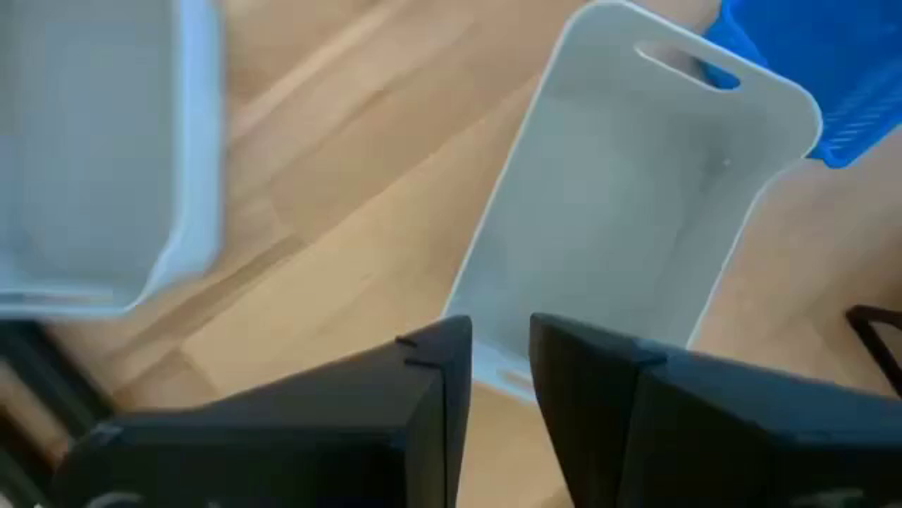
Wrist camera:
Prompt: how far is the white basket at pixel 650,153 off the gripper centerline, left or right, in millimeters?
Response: 116 mm to the right.

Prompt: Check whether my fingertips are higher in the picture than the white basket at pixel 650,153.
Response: No.

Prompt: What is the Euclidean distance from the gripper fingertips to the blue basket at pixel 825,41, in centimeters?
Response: 34.6 cm.

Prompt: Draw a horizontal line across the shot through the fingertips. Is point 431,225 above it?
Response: Yes.

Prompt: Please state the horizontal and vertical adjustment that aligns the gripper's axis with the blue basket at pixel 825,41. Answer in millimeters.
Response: 235 mm to the right; 89 mm up.

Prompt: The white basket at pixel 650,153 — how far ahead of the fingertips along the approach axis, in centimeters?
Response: 20.5 cm.

